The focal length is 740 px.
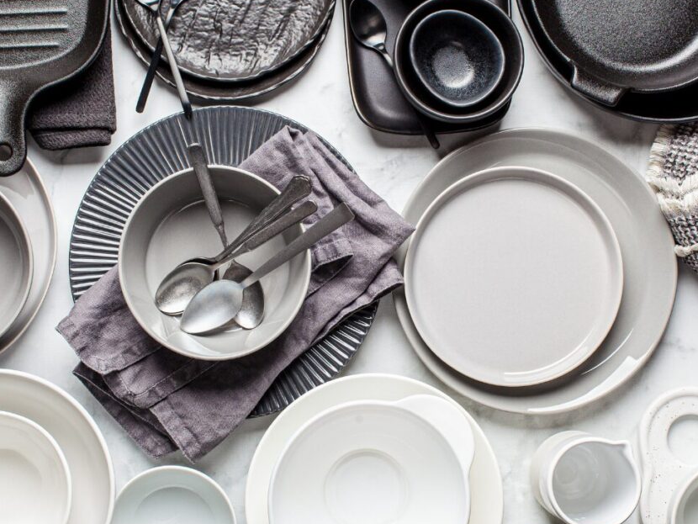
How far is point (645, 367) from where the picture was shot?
0.90 m

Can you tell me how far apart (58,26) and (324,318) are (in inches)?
17.9

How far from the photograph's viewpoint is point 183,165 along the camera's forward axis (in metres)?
0.82

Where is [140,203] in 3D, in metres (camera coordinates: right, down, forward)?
(-0.21, -0.06, 0.75)

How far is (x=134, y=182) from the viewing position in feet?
2.67

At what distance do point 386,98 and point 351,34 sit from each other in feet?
0.27

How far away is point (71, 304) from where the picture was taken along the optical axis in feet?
2.78

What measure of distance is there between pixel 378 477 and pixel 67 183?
0.49 m

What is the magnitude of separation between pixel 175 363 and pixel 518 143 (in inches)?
18.1

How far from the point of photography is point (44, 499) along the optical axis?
794 millimetres

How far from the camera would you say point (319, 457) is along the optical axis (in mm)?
781

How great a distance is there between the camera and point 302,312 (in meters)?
0.80

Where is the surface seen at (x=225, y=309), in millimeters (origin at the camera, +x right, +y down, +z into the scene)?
(-129, 50, 777)

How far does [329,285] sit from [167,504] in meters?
0.30

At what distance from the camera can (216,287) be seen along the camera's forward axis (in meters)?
0.77

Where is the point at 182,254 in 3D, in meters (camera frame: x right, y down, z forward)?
(-0.18, -0.01, 0.81)

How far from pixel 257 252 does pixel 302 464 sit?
227mm

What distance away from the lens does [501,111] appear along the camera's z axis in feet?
2.79
